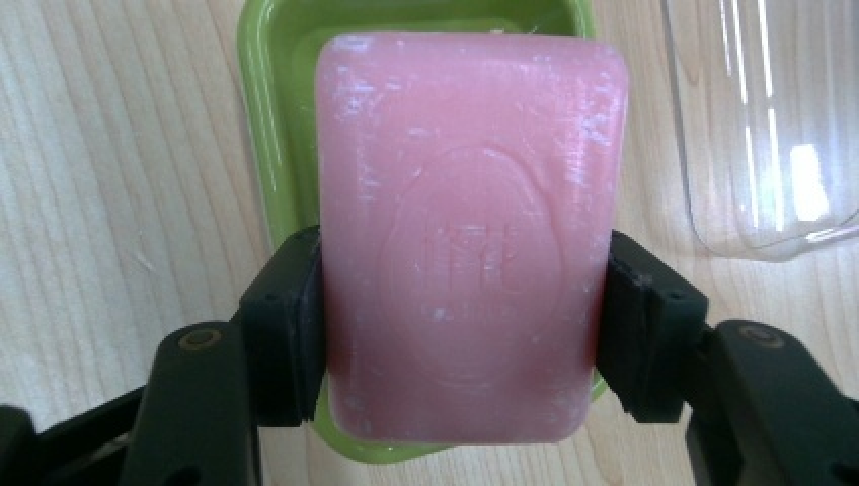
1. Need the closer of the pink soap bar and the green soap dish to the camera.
pink soap bar
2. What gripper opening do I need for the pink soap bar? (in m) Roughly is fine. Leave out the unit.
0.05
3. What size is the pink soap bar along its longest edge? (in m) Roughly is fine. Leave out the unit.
0.07
